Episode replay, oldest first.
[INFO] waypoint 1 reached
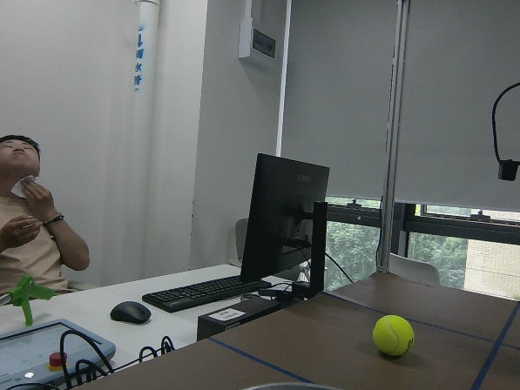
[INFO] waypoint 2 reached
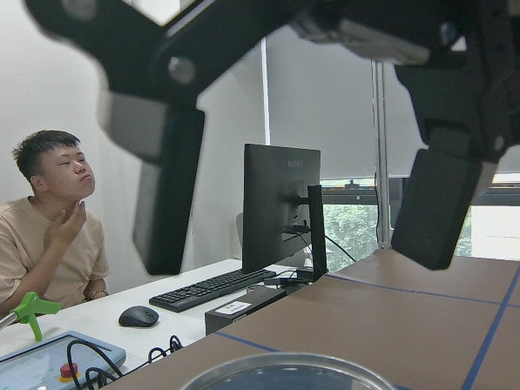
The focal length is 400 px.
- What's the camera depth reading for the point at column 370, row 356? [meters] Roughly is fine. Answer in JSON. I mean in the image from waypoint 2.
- {"answer_m": 0.6}
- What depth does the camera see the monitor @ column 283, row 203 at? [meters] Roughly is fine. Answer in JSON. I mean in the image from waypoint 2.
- {"answer_m": 1.1}
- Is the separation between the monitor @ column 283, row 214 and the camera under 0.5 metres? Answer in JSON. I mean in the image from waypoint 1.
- {"answer": false}
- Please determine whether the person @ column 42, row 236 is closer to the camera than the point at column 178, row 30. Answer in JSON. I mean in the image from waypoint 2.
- {"answer": false}
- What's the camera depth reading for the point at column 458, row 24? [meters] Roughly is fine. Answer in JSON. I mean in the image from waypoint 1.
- {"answer_m": 2.4}
